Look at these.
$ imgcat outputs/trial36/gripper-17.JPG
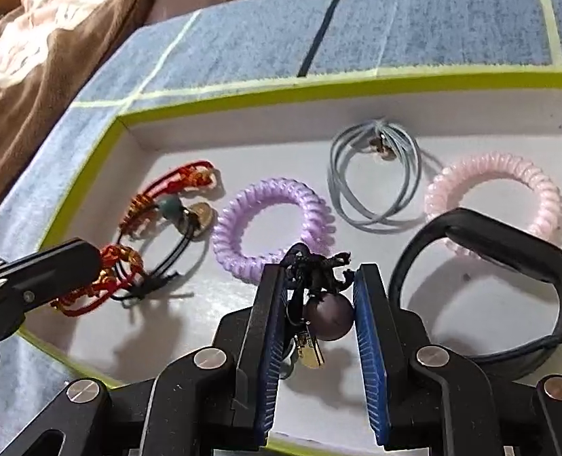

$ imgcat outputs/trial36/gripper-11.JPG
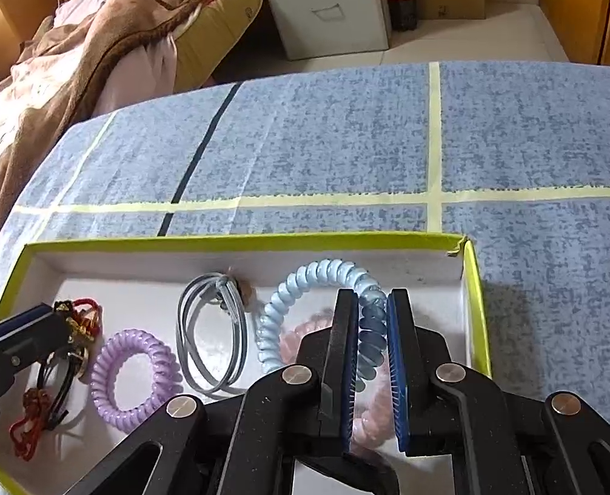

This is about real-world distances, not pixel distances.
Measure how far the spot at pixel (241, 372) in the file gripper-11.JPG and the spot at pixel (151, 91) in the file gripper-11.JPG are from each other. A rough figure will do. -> The distance of the spot at pixel (241, 372) in the file gripper-11.JPG from the spot at pixel (151, 91) in the file gripper-11.JPG is about 730 millimetres.
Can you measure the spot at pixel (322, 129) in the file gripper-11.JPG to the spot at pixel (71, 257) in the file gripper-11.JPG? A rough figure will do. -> As the crow flies, the spot at pixel (322, 129) in the file gripper-11.JPG to the spot at pixel (71, 257) in the file gripper-11.JPG is 178 millimetres.
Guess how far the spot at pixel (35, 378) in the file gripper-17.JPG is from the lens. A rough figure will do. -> The scene depth at the spot at pixel (35, 378) in the file gripper-17.JPG is 204 millimetres.
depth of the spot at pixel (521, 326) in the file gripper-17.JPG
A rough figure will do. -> The camera is separated from the spot at pixel (521, 326) in the file gripper-17.JPG by 127 millimetres.
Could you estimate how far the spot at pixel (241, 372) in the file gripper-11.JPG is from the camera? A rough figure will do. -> The distance from the camera to the spot at pixel (241, 372) in the file gripper-11.JPG is 150 millimetres.
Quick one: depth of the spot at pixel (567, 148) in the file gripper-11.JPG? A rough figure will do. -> From the lens, the spot at pixel (567, 148) in the file gripper-11.JPG is about 156 millimetres away.
